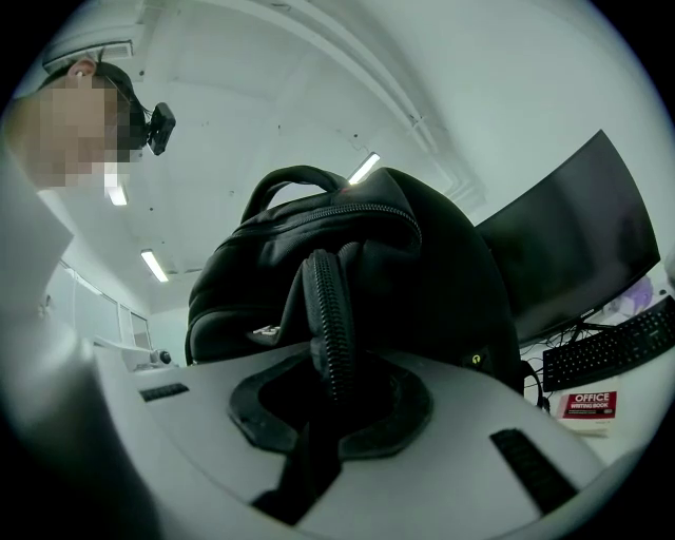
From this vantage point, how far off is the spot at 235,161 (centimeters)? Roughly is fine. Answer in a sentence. Looking through the camera, the spot at 235,161 is about 174 centimeters away.
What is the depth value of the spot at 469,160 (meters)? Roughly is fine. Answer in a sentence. The distance between the lens and the spot at 469,160 is 1.84 meters.
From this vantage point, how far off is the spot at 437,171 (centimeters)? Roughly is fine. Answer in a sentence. The camera sees the spot at 437,171 at a depth of 230 centimeters.
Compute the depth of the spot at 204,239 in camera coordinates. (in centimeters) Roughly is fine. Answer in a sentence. Relative to the camera, the spot at 204,239 sits at a depth of 275 centimeters.
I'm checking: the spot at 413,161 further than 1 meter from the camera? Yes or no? Yes.
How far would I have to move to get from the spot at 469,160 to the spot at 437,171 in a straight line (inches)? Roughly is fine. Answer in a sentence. The 3D distance between the spot at 469,160 and the spot at 437,171 comes to 23 inches.
